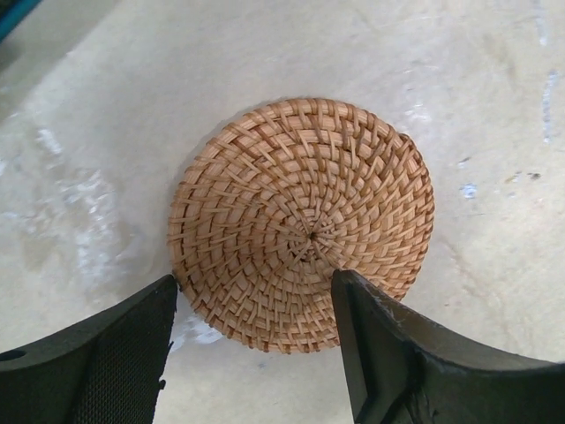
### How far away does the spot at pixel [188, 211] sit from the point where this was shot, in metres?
Somewhere near 0.138m.

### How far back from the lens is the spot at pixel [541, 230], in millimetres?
Somewhere near 175mm.

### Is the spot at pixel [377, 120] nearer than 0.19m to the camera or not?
yep

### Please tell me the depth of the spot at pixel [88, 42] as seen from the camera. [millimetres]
Close to 118mm.

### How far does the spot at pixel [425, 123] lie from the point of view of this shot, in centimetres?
14.7cm or so.

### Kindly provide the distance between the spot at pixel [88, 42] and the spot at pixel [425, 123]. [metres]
Close to 0.121m.

